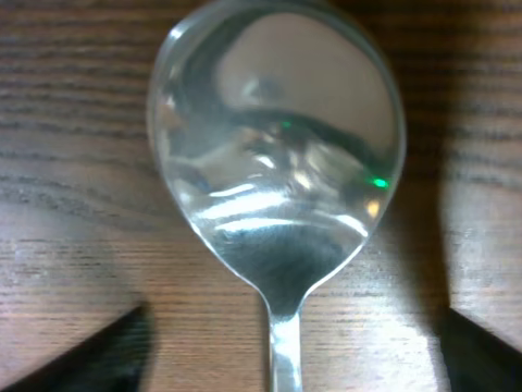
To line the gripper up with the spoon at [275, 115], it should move 0.002 metres to the left and 0.058 metres up.
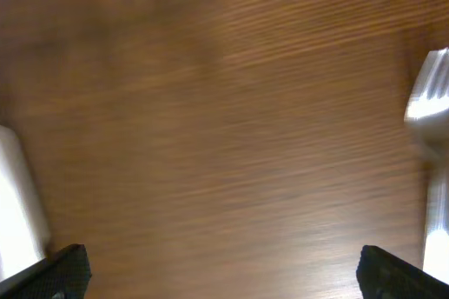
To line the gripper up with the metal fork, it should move 0.138 metres to the right and 0.027 metres up.
